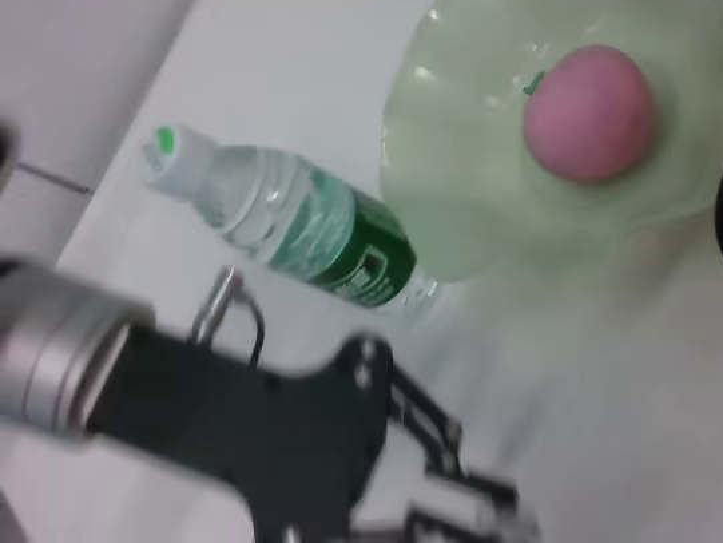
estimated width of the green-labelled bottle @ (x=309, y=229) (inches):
2
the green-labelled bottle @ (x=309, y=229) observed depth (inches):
15
